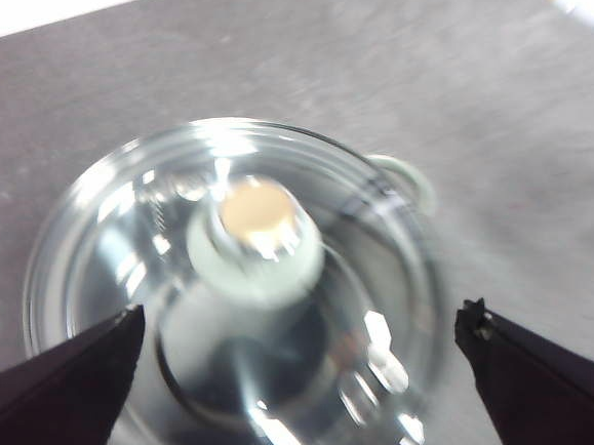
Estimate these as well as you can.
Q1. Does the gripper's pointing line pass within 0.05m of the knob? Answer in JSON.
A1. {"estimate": true}

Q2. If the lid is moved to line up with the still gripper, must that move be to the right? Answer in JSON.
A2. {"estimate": true}

